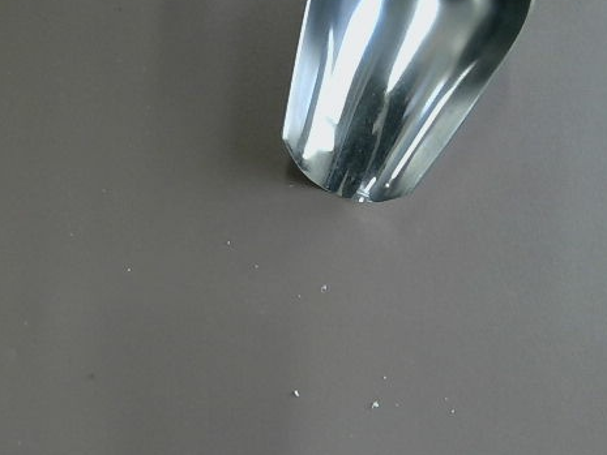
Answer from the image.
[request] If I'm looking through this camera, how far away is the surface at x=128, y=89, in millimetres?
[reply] Its depth is about 319mm.
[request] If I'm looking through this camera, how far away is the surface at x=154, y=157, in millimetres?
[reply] Its depth is about 316mm.
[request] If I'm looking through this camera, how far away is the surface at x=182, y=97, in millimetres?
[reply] Its depth is about 317mm.
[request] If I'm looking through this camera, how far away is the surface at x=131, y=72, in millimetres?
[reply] Its depth is about 319mm.
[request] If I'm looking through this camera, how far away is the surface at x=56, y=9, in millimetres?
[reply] Its depth is about 323mm.
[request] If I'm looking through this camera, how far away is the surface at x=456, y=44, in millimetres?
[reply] Its depth is about 283mm.
